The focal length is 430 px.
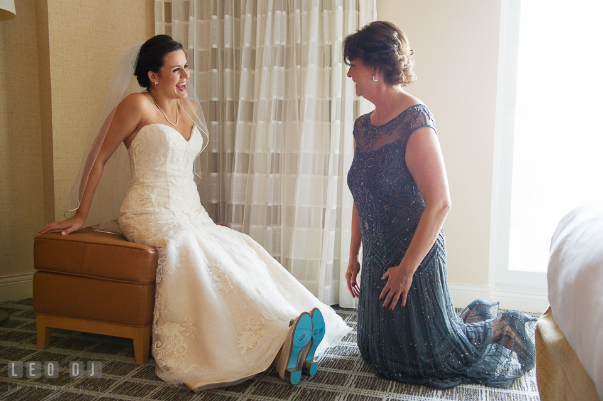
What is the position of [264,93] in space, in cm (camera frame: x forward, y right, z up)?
(284, -25, 70)

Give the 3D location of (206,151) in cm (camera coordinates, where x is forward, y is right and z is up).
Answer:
(301, -66, 34)

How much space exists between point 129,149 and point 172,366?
1119mm

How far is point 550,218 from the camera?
9.25ft

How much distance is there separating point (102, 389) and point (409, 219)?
138 cm

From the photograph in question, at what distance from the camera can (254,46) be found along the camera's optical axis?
2.90 metres

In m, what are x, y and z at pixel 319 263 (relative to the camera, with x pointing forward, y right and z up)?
(2.83, 0.12, -0.42)

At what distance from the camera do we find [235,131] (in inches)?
118

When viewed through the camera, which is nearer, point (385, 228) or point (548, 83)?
point (385, 228)

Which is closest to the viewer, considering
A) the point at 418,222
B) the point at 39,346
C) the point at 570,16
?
the point at 418,222

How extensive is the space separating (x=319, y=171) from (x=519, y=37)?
5.05 feet

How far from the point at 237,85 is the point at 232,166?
0.56 m

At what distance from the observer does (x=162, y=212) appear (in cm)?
212

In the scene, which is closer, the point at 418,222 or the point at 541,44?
the point at 418,222

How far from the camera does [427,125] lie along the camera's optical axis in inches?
64.1

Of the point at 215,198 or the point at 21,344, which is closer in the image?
the point at 21,344

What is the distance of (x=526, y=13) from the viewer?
2754mm

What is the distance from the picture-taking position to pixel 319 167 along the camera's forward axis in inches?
110

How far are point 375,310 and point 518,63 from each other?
199 centimetres

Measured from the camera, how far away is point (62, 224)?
209cm

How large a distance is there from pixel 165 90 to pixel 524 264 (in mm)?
2495

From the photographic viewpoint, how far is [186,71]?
238cm

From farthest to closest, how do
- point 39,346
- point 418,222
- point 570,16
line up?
point 570,16
point 39,346
point 418,222
